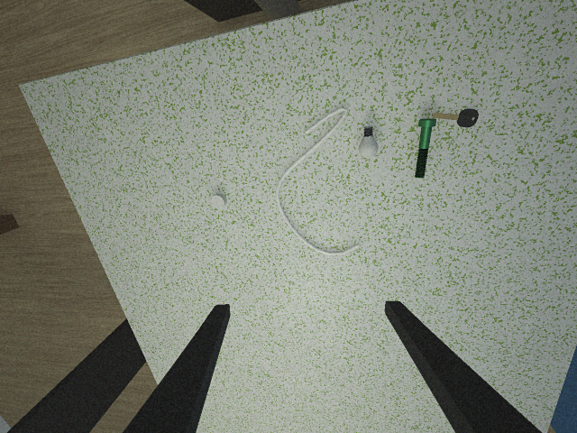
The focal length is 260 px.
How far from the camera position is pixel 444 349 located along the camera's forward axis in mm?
86

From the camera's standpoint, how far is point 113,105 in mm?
401

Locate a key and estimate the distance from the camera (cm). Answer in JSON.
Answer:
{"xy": [461, 117], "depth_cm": 30.8}

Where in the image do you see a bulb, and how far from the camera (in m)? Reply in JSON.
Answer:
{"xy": [368, 143], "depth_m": 0.324}

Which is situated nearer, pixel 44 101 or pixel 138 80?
pixel 138 80

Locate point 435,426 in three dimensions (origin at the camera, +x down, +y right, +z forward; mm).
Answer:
(412, 290, 516)

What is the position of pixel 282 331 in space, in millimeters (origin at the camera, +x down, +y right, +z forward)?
(222, -11, 506)

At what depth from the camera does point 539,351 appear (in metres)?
0.406

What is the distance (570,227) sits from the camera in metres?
0.331

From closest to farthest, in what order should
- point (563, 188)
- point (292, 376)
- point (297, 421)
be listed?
point (563, 188) < point (292, 376) < point (297, 421)

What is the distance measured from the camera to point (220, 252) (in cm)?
46.5

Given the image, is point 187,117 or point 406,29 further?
point 187,117

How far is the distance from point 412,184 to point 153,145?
389mm

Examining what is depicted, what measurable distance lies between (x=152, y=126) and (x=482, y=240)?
505mm

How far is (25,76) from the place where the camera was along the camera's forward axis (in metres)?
1.417

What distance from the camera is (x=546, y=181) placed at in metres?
0.317

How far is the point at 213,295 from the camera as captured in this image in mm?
509

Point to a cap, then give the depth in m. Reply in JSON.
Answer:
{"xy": [218, 200], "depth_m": 0.412}

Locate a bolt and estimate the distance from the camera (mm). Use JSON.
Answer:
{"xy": [424, 145], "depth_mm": 317}

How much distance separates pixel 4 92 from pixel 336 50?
6.895 feet

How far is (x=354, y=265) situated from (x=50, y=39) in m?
1.838
